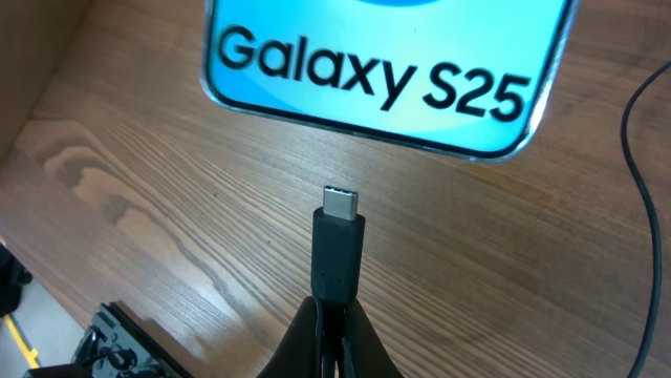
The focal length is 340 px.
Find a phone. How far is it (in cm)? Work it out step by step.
Location: (420, 74)
Edges: (202, 80), (553, 80)
Apparent size = 553 - 202 = 351 px
Real size ≈ 7.6 cm
Distance = focal length · real size / apparent size = 340 · 7.6 / 351 = 7.4 cm
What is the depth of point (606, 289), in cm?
29.2
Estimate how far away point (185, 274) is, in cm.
43.5
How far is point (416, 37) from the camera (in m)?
0.07
